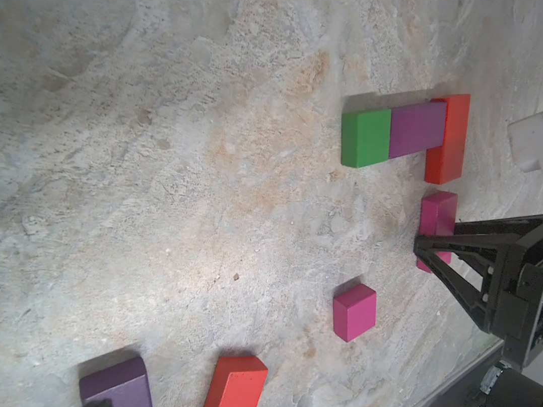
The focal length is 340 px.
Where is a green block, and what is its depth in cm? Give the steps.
Pixel: (364, 136)
Edges: (341, 138), (389, 138)
Size in pixels = 389 − 341 = 48 px
Real size ≈ 3.1 cm
Depth = focal length × real size ÷ size in pixels = 340 × 3.1 ÷ 48 = 22.0 cm
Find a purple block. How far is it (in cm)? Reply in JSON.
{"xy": [120, 384], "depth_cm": 15.8}
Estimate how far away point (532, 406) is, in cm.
38.8
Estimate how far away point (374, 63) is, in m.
0.211
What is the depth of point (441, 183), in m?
0.259
